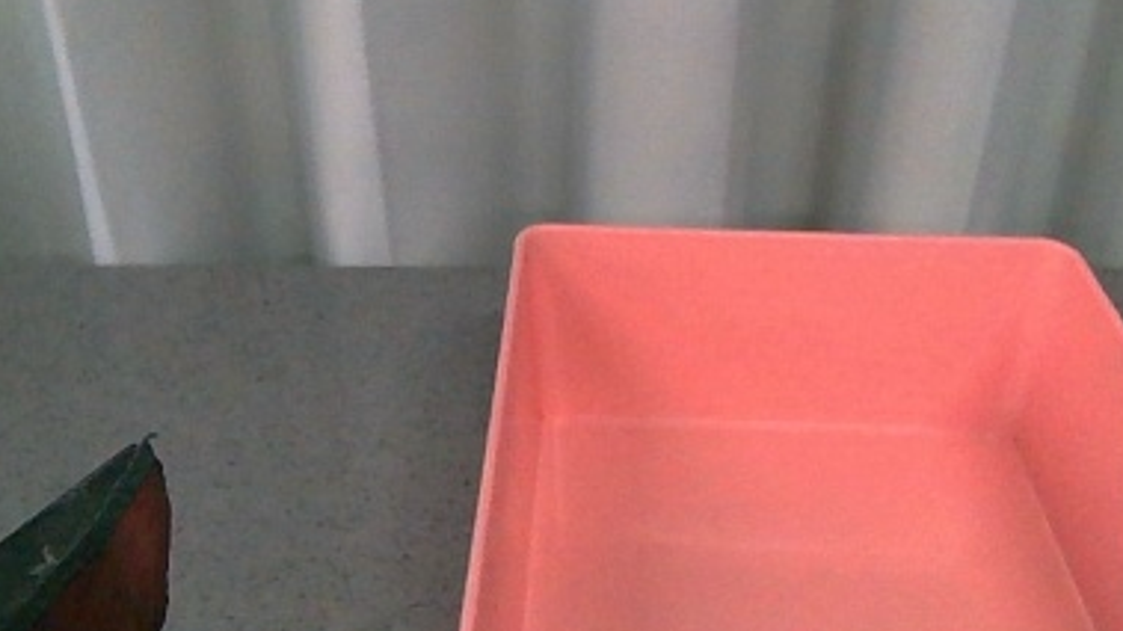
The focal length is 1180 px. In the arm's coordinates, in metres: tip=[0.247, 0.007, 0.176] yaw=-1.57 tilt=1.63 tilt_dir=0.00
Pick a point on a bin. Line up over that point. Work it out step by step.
Bin: at (780, 591)
Where the gripper would land: below the picture
Gap right in the picture ≈ 0.081 m
Gap up in the picture ≈ 0.272 m
Picture right, in the arm's axes = (cos(yaw), sin(yaw)) = (cos(-1.57), sin(-1.57)) = (0.001, -1.000)
Picture up, in the arm's axes = (-sin(yaw), cos(yaw)) = (1.000, 0.001)
Move = gap right · picture right + gap up · picture up = 0.081 · (0.001, -1.000) + 0.272 · (1.000, 0.001) = (0.272, -0.081) m
Target = tip + move = (0.247, 0.007) + (0.272, -0.081) = (0.519, -0.074) m
Distance to move = √(0.272² + (-0.081)²) = 0.284 m
Lined up before the move (within 0.02 m)? 0.284 ≥ 0.02, so no
